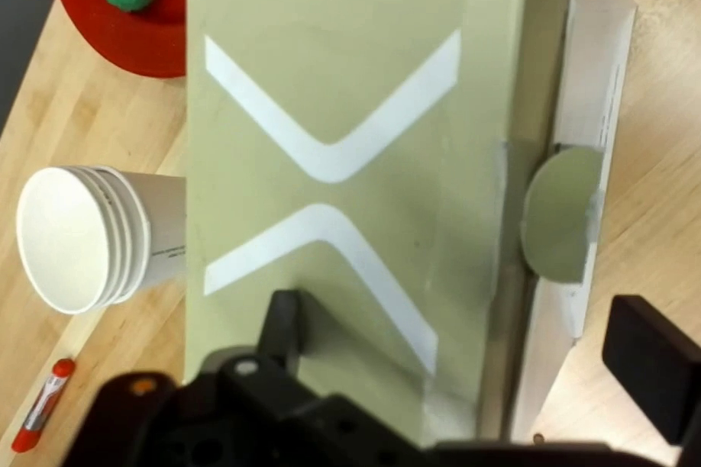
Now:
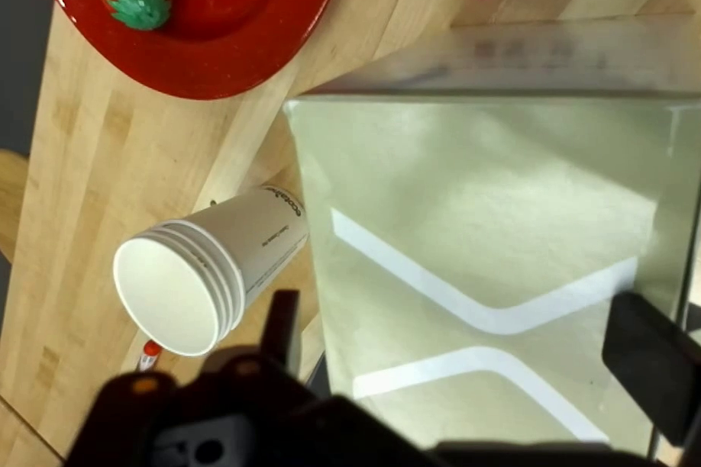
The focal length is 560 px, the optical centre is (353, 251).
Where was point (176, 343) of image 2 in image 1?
[64, 300]
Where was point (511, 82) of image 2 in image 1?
out of view
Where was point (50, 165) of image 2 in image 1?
[12, 158]
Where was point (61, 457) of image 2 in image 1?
out of view
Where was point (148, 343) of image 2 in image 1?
[60, 362]
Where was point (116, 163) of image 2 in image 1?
[74, 156]
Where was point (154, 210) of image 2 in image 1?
hidden
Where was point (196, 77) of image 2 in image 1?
[162, 56]
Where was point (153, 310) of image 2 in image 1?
[47, 259]
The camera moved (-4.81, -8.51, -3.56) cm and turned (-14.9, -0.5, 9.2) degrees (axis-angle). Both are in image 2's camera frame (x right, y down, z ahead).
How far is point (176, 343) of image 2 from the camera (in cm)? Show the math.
Same point in image 1: (64, 300)
Lens distortion: small
With the camera's turn undone = (64, 300) rotated by (14.9, 0.5, -9.2) degrees = (70, 200)
Shift in y = 200 - 343 = -143 px
Pixels from centre = 200 - 251 = -51 px
Depth = (focal length * move down - pixels from centre * move ahead) / shift = (560 * (-8.51) - (-51) * (-3.56)) / (-143) = (-4765.6 - 181.56) / (-143) = -4947.16 / (-143) = 34.6 cm
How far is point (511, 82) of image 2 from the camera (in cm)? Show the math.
Same point in image 1: out of view, so can't triangulate
Estimated depth ≈ 15.0 cm
